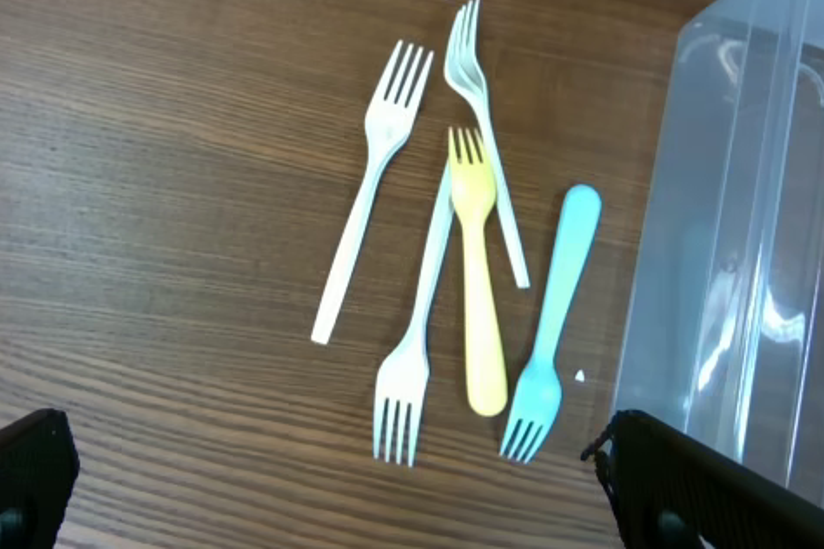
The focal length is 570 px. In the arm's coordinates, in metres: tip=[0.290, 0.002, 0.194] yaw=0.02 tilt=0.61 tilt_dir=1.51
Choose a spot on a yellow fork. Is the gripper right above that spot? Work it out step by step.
Yellow fork: pixel (470, 167)
Going straight down, the gripper lands at: (320, 357)
Offset right in the picture ≈ 0.082 m
Offset up in the picture ≈ 0.105 m
Picture right, in the arm's axes = (cos(yaw), sin(yaw)) = (cos(0.02), sin(0.02)) = (1.000, 0.020)
Picture up, in the arm's axes = (-sin(yaw), cos(yaw)) = (-0.020, 1.000)
Move = offset right * picture right + offset up * picture up = 0.082 * (1.000, 0.020) + 0.105 * (-0.020, 1.000) = (0.080, 0.107) m
New position = tip + move = (0.290, 0.002) + (0.080, 0.107) = (0.370, 0.109) m
Length of the move = sqrt(0.080^2 + 0.107^2) = 0.134 m
Lined up (within 0.02 m)? 0.134 >= 0.02, so no
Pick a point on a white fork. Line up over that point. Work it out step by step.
White fork: pixel (392, 112)
Going straight down, the gripper lands at: (320, 357)
Offset right in the picture ≈ 0.039 m
Offset up in the picture ≈ 0.136 m
Picture right, in the arm's axes = (cos(yaw), sin(yaw)) = (cos(0.02), sin(0.02)) = (1.000, 0.020)
Picture up, in the arm's axes = (-sin(yaw), cos(yaw)) = (-0.020, 1.000)
Move = offset right * picture right + offset up * picture up = 0.039 * (1.000, 0.020) + 0.136 * (-0.020, 1.000) = (0.036, 0.137) m
New position = tip + move = (0.290, 0.002) + (0.036, 0.137) = (0.326, 0.139) m
Length of the move = sqrt(0.036^2 + 0.137^2) = 0.142 m
Lined up before the move (within 0.02 m)? 0.142 >= 0.02, so no
